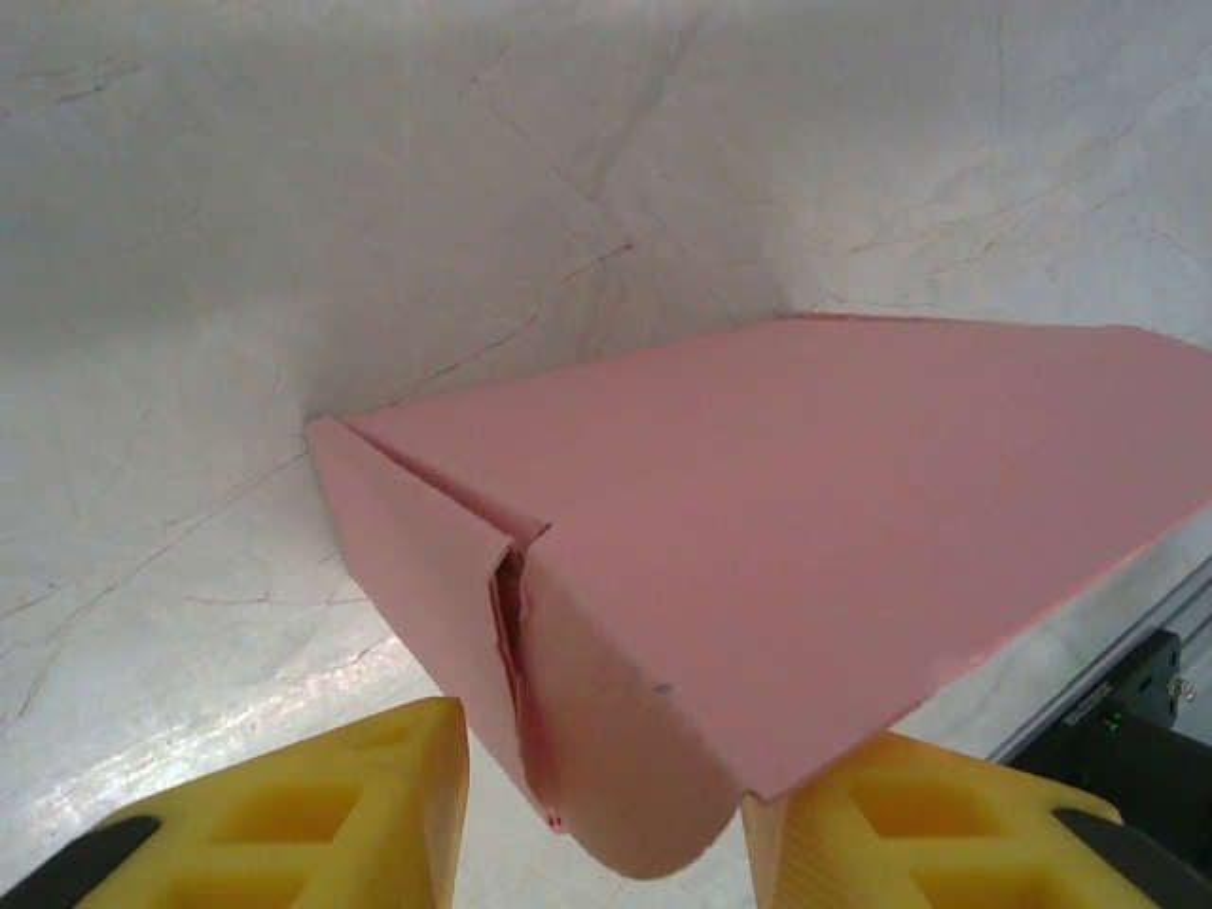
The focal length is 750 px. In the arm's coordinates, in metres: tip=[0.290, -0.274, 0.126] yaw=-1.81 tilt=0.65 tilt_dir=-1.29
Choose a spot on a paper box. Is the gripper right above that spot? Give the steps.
Paper box: at (688, 567)
Where the gripper would land: (601, 738)
Gap right in the picture: about 0.006 m
Gap up in the picture: about 0.023 m
Picture right, in the arm's axes = (cos(yaw), sin(yaw)) = (cos(-1.81), sin(-1.81)) = (-0.237, -0.972)
Picture up, in the arm's axes = (-sin(yaw), cos(yaw)) = (0.972, -0.237)
Move = gap right * picture right + gap up * picture up = 0.006 * (-0.237, -0.972) + 0.023 * (0.972, -0.237) = (0.021, -0.011) m
New position = tip + move = (0.290, -0.274) + (0.021, -0.011) = (0.311, -0.285) m
Distance to move = sqrt(0.021^2 + (-0.011)^2) = 0.024 m
Lined up (within 0.02 m)? 0.024 >= 0.02, so no
